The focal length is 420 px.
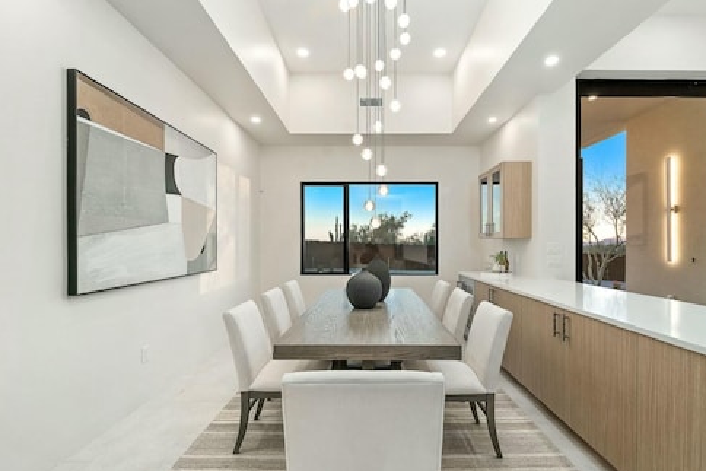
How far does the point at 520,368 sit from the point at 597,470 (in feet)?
4.00

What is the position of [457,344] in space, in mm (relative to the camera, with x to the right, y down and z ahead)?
(514, 537, 2039)

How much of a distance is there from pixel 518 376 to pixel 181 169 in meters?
3.24

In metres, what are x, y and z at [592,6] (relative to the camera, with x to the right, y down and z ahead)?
(1.44, -1.37, 2.49)

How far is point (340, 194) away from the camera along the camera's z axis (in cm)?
638

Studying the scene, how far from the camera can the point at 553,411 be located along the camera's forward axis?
2.68 m

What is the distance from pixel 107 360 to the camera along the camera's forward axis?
104 inches

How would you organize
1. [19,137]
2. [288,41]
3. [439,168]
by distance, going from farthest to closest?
[439,168] > [288,41] > [19,137]

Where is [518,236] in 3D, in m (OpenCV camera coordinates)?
(1.72, 0.02, 4.29)

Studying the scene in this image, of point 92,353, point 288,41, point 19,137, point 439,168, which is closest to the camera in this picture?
point 19,137

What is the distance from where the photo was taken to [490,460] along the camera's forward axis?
2.22m

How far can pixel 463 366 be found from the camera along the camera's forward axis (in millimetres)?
2511

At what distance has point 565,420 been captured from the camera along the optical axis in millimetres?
2510

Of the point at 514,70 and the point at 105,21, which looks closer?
the point at 105,21

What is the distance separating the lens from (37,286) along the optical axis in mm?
2106

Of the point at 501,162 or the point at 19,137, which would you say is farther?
the point at 501,162

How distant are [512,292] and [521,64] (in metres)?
1.84

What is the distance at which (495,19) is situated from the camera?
352 cm

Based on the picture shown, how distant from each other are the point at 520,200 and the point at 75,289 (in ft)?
12.4

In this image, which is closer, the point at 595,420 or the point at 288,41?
the point at 595,420

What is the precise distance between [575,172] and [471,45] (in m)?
1.69

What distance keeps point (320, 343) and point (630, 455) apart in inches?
59.8

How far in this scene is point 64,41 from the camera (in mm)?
2300
